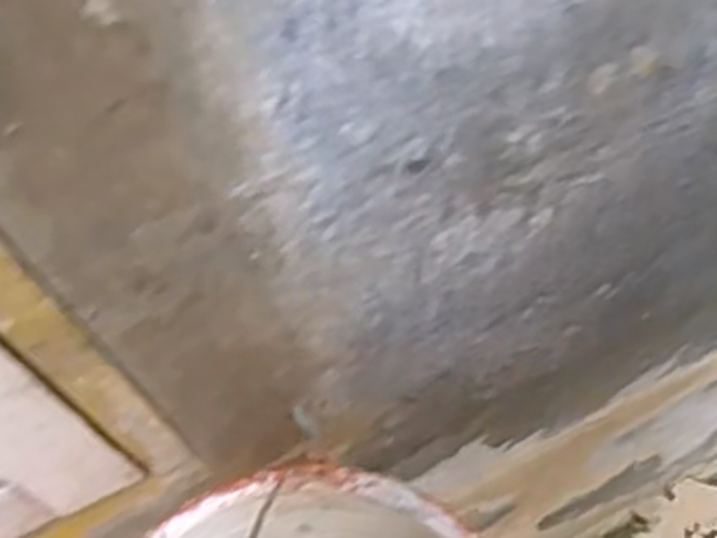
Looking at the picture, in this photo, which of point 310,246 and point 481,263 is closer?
point 310,246

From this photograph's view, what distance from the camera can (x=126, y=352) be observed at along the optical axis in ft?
1.802

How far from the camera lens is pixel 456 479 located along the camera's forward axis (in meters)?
0.948

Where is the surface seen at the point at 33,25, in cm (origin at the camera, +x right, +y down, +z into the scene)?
(-10.5, -7.8, 37.4)

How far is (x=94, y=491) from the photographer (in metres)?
0.655

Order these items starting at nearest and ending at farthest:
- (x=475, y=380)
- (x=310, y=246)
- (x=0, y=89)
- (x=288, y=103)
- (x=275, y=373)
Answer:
(x=0, y=89) → (x=288, y=103) → (x=310, y=246) → (x=275, y=373) → (x=475, y=380)

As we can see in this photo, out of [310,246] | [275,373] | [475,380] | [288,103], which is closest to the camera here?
[288,103]

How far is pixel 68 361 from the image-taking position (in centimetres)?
53.3

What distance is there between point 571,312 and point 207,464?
285 mm

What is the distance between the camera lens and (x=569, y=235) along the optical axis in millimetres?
662

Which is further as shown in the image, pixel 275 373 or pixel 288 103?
pixel 275 373

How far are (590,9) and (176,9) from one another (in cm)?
20.0

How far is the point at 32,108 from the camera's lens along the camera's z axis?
1.322 ft

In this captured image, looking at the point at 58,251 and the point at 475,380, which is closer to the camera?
the point at 58,251

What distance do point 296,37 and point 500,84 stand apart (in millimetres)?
119

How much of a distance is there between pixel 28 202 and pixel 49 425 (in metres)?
0.178

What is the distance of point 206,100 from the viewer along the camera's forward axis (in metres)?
0.438

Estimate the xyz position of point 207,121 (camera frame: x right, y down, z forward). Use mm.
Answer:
(-60, -58, 447)

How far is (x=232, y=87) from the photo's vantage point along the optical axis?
439mm

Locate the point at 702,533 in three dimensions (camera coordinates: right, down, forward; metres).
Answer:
(0.469, 0.361, 1.340)

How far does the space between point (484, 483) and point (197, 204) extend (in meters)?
0.591

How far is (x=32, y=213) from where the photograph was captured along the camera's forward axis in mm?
443

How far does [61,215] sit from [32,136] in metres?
0.047
